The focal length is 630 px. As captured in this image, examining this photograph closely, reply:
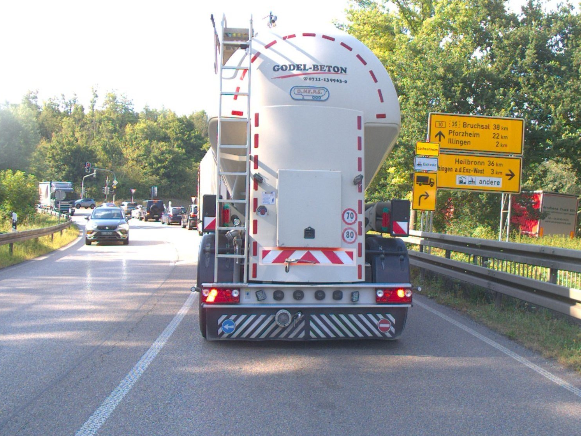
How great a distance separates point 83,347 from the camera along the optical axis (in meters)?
7.12

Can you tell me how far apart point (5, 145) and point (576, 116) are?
3956cm

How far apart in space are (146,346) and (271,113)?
291 centimetres

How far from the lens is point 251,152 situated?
772cm

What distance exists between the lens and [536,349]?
7284mm

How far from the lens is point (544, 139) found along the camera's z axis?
23313 mm

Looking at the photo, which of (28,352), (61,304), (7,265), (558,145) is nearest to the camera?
(28,352)

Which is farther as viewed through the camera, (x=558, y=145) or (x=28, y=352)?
(x=558, y=145)

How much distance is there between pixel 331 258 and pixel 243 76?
91.5 inches

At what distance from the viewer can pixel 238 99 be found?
24.7 ft

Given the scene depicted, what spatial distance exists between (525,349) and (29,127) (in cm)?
4818

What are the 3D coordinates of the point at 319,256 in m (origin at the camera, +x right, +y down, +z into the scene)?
(0.33, 0.41, 7.11)

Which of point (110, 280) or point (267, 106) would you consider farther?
point (110, 280)

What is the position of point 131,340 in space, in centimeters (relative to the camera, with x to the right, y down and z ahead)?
(-187, 138, 748)

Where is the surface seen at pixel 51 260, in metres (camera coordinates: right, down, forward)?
(-7.35, 1.26, 19.62)

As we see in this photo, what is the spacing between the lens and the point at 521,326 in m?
8.34

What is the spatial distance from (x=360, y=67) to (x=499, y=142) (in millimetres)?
11319

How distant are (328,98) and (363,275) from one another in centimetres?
202

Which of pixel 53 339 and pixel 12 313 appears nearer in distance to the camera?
pixel 53 339

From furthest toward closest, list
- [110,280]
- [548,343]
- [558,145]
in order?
[558,145] → [110,280] → [548,343]

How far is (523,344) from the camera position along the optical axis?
24.8ft

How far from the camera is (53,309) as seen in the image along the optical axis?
1003cm

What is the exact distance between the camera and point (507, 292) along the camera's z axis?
906 cm
